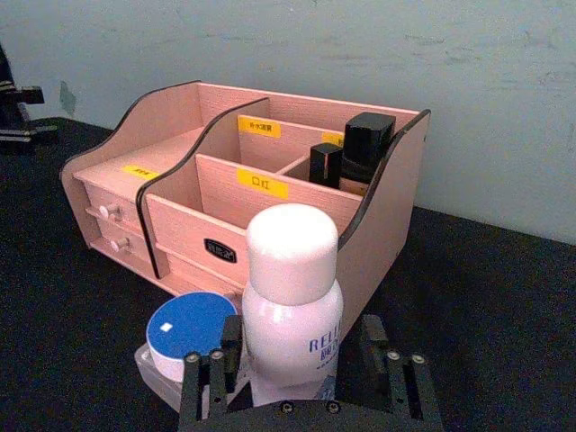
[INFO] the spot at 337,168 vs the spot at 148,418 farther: the spot at 337,168
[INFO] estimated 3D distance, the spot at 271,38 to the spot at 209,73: 12.6 centimeters
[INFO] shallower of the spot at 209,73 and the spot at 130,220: the spot at 130,220
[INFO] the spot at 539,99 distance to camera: 33.2 centimeters
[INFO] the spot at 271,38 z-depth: 44.9 centimeters
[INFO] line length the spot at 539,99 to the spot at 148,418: 41.8 centimeters
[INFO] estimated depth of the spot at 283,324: 13.7 centimeters
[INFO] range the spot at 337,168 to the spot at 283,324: 16.0 centimeters
